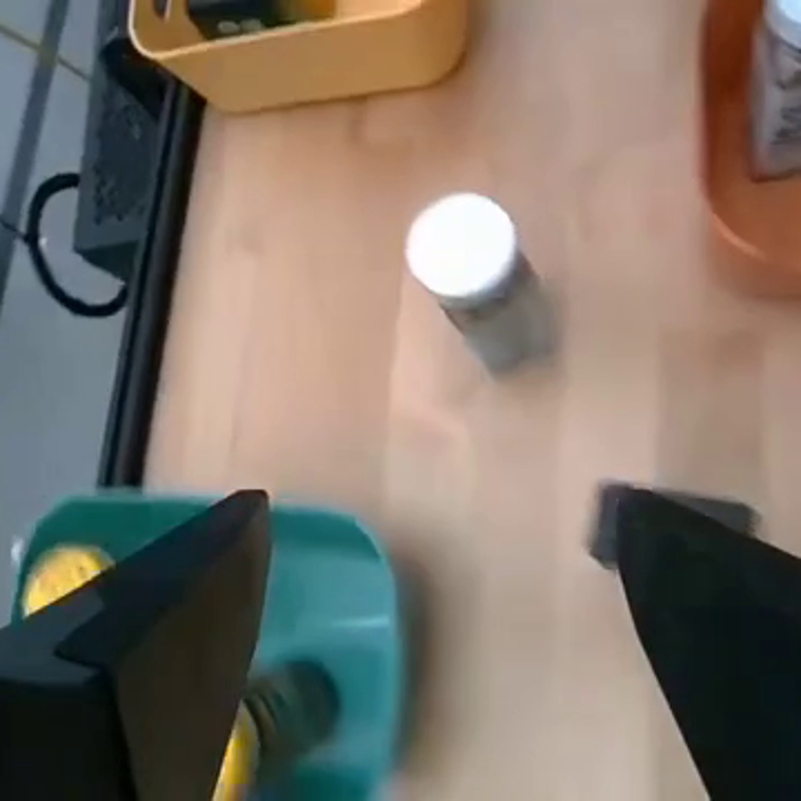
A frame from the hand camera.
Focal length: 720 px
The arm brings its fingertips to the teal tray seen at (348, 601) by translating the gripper 2.4 centimeters left, 17.2 centimeters down and 22.7 centimeters forward.
